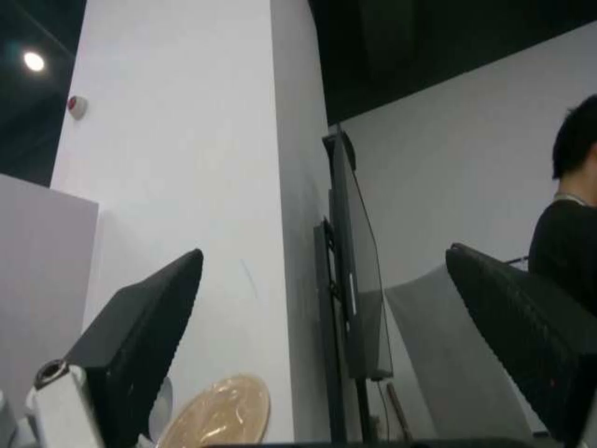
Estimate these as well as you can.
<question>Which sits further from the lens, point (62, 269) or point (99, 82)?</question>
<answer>point (99, 82)</answer>
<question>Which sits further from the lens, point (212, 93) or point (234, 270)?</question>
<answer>point (212, 93)</answer>
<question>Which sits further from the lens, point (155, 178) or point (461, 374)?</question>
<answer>point (461, 374)</answer>
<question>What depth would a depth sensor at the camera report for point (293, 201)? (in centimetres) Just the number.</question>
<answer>103.8</answer>
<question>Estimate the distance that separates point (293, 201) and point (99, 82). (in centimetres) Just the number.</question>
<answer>117.8</answer>
